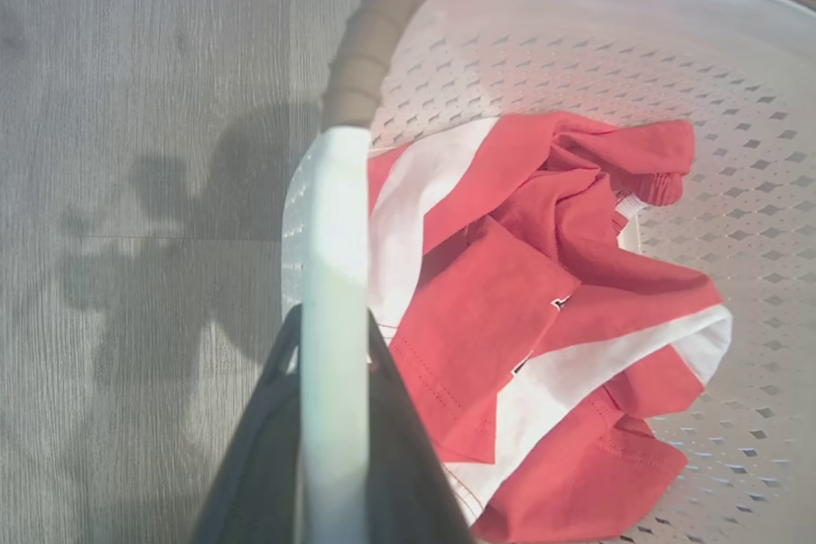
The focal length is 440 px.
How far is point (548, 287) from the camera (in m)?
0.176
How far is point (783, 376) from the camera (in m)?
0.220
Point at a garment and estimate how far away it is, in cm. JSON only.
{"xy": [532, 314], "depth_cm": 17.4}
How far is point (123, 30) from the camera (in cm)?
37.8
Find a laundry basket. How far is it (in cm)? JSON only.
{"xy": [732, 39], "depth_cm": 15.8}
